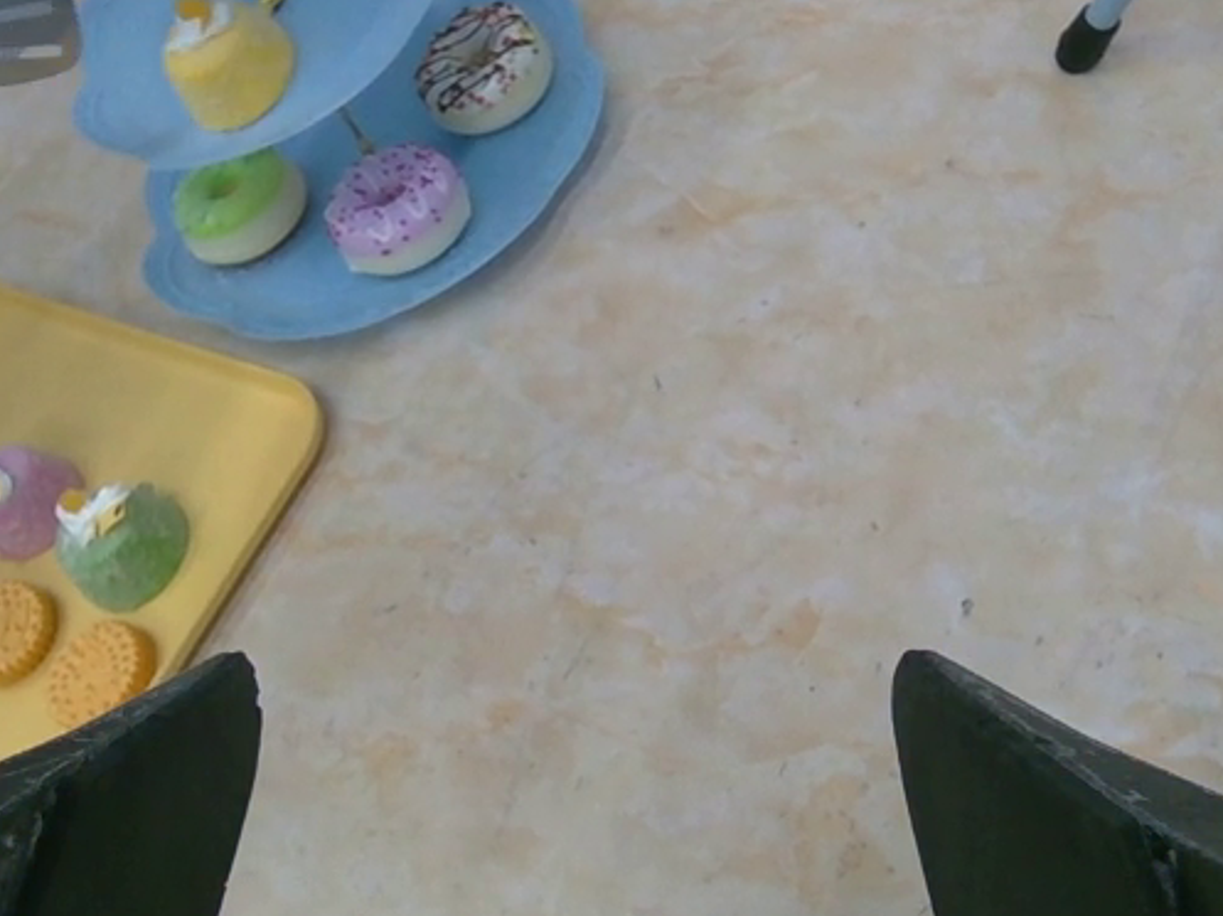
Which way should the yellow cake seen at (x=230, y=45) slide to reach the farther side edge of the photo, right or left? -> right
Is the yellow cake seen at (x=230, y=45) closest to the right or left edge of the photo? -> left
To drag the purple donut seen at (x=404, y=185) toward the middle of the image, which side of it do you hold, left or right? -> right
